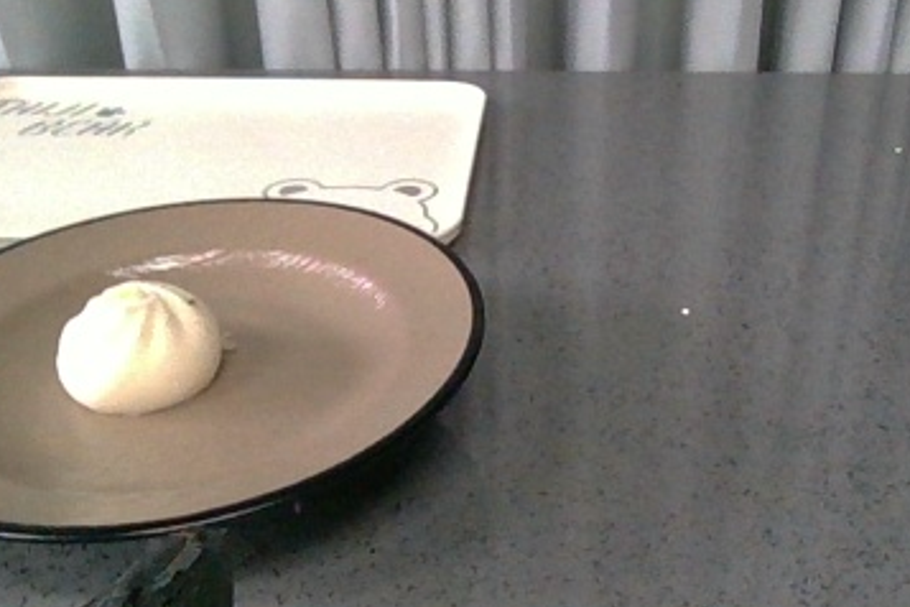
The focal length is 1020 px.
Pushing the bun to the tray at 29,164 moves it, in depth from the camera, farther
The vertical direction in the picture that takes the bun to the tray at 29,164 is up.
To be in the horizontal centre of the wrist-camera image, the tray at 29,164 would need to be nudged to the right.
